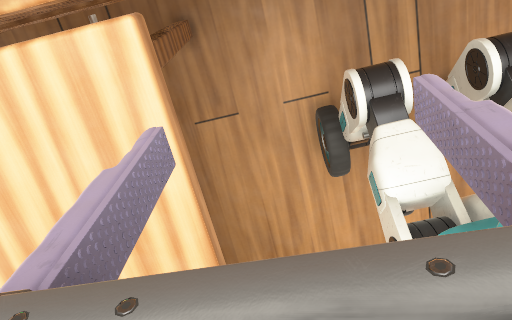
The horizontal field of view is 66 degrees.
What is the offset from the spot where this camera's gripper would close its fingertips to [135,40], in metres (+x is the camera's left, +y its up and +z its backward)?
(0.149, 0.113, -0.228)

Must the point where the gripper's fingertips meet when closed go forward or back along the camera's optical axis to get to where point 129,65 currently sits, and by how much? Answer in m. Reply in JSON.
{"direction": "forward", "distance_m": 0.239}

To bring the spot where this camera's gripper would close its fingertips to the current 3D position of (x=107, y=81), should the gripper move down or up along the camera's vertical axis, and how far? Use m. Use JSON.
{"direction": "up", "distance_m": 0.071}

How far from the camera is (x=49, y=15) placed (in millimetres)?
711

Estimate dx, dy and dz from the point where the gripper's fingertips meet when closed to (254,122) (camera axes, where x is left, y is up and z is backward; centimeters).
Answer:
(2.1, 9.8, -102.6)

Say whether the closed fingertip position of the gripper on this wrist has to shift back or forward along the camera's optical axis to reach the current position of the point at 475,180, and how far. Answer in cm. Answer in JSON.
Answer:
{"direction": "back", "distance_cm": 7.0}

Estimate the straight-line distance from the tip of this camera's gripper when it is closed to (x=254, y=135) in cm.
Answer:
104.6

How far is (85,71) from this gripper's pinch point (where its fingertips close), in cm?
32.8

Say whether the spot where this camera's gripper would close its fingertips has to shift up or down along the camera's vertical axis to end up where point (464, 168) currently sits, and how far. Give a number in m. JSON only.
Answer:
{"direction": "down", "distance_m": 0.022}

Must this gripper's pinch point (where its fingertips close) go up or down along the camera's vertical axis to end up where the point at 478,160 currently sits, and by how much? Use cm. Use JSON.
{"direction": "down", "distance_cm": 1.9}

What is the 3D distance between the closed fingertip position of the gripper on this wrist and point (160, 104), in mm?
293

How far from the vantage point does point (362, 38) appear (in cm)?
113.9

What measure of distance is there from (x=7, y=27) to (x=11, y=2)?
1.208ft

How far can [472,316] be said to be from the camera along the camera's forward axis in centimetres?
5.9

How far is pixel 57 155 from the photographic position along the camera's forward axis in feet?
1.599

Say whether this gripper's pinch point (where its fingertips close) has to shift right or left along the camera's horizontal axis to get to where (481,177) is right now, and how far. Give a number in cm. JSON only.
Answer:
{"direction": "right", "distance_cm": 5.9}

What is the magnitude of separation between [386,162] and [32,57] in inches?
21.96

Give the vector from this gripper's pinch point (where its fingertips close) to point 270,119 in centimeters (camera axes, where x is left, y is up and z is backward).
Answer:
(-2.9, 10.7, -102.4)

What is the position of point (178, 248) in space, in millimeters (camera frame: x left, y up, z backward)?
(108, -123, -549)

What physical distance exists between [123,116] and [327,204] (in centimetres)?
100.0
